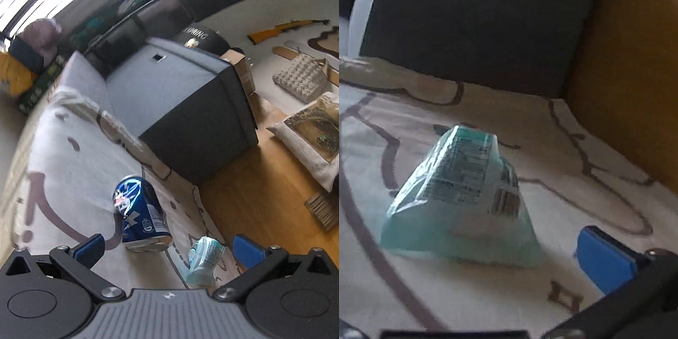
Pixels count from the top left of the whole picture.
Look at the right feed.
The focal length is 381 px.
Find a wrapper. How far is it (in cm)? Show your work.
Location: (465, 205)
Opposite edges: (460, 259), (477, 129)
Apparent size = √((477 − 460)² + (259 − 129)²) = 131 px
Physical size ≈ 8.7 cm
Depth = focal length × physical size ÷ apparent size = 381 × 8.7 ÷ 131 = 25.3 cm
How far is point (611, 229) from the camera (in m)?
0.323
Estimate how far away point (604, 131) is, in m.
0.541
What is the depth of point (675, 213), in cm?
36.9
